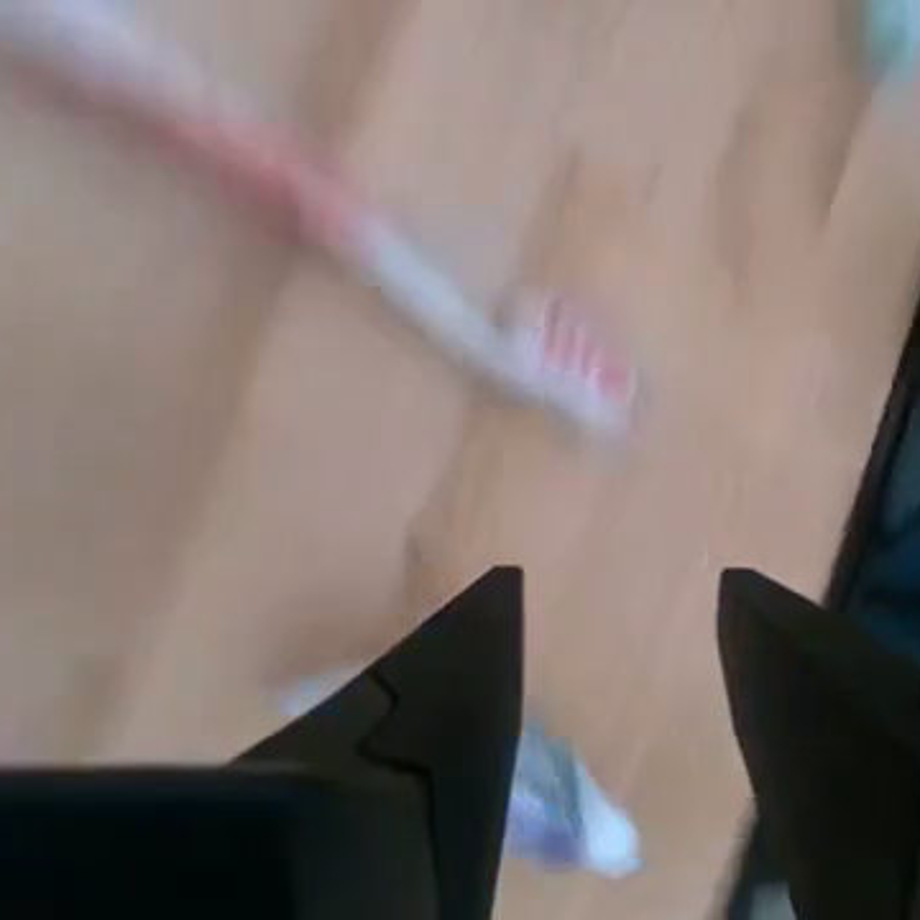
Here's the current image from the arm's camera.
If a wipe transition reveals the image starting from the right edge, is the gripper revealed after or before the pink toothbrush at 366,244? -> Before
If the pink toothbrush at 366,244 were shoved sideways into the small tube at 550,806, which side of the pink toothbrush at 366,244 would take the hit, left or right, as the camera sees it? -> Right
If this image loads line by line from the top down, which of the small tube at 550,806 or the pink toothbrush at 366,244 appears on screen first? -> The pink toothbrush
